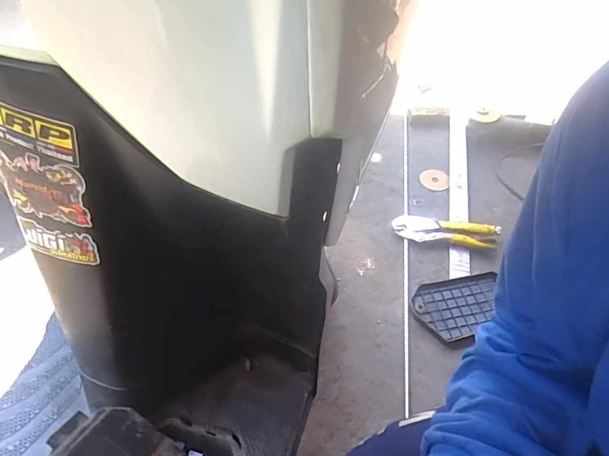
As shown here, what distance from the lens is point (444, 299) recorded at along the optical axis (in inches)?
33.40

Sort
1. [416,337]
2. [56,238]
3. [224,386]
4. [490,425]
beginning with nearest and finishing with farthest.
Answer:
[56,238]
[490,425]
[224,386]
[416,337]

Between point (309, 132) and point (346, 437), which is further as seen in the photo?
point (346, 437)

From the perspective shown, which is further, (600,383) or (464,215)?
(464,215)

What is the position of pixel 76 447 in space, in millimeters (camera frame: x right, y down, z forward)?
(-131, 127, 247)

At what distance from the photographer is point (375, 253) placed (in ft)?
3.028

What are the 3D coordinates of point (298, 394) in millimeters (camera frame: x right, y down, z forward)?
(-7, 183, 480)

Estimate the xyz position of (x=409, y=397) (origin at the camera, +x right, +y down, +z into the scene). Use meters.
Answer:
(0.175, 0.282, 0.737)

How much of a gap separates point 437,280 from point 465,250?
0.090m

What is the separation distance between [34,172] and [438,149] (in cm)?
101.9

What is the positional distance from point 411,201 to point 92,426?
0.852 meters

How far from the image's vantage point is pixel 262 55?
310mm

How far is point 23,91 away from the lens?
0.246 m

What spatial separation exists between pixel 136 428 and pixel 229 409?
0.671ft

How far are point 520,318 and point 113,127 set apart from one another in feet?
1.145

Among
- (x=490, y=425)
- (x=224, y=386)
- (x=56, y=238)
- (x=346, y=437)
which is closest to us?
(x=56, y=238)

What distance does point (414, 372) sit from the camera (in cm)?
76.3

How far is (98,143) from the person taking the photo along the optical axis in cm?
25.5

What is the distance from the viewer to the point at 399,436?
43.5cm

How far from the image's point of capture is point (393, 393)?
744mm

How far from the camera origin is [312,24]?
0.485ft

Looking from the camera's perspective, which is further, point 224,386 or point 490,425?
point 224,386

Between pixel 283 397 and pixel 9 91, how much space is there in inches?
15.08
